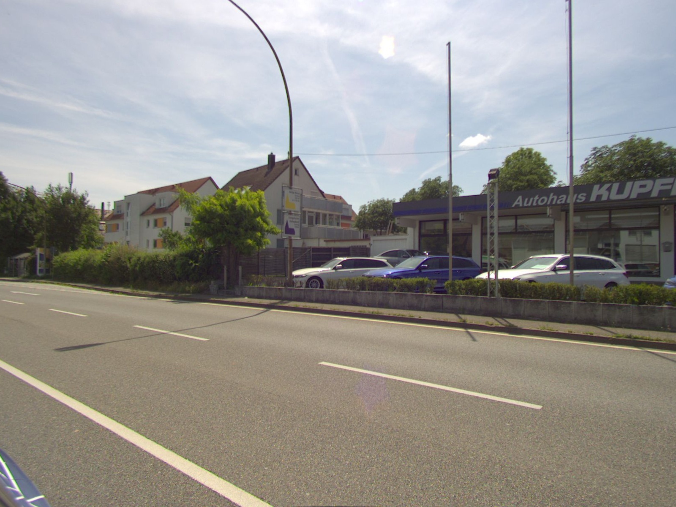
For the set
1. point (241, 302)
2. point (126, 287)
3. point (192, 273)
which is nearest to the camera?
point (241, 302)

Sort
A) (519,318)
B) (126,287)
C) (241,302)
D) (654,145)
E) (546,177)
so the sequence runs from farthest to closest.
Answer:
(546,177) > (654,145) > (126,287) > (241,302) > (519,318)

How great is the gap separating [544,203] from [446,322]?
38.0ft

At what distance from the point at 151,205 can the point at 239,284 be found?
4920 centimetres

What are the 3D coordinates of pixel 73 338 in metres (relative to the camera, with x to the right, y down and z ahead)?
(-5.35, 1.67, 8.51)

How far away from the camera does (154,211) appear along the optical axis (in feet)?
193

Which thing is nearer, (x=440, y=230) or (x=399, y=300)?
(x=399, y=300)

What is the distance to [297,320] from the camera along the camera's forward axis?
34.6 feet

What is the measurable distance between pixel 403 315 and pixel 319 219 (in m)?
32.2

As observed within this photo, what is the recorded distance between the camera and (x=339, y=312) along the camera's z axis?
11.3 m

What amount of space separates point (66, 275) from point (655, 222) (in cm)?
4106

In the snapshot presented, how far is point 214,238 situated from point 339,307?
7612 millimetres

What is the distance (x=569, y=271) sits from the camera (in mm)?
11453

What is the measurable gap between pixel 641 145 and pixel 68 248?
56143mm

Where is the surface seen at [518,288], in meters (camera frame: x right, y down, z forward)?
(4.26, 0.81, 9.99)

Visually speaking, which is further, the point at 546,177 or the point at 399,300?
the point at 546,177

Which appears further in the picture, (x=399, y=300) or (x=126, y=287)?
(x=126, y=287)

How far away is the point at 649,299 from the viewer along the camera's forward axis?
8.23 m

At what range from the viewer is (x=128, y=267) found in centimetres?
2402

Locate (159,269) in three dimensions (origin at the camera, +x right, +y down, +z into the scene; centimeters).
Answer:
(-864, 77, 2035)

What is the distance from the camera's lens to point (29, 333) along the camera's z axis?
8987 millimetres

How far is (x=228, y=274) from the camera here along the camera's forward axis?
1866 centimetres

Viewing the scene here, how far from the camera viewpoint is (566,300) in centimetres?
898
